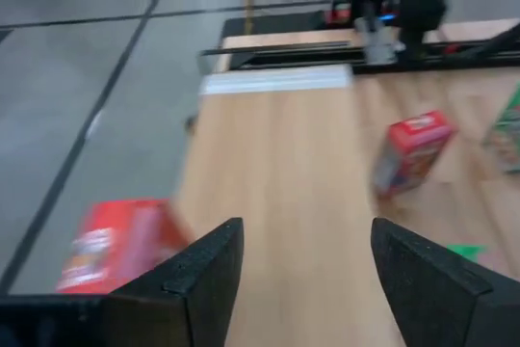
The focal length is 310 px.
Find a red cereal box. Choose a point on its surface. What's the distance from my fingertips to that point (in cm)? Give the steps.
Where the fingertips would meet: pixel (309, 231), depth ≈ 11.0 cm
Red cereal box: pixel (419, 135), depth ≈ 37.0 cm
Forward = object depth − fingertip depth = 37.0 − 11.0 = 26.0 cm
Right of the fingertips ≈ 15.6 cm
Down from the fingertips ≈ -6.8 cm
Distance = √(forward² + right² + down²) = √(26.0² + 15.6² + (-6.8)²) = 31.1 cm
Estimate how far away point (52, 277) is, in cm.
133.7
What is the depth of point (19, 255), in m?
1.410
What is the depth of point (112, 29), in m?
2.585
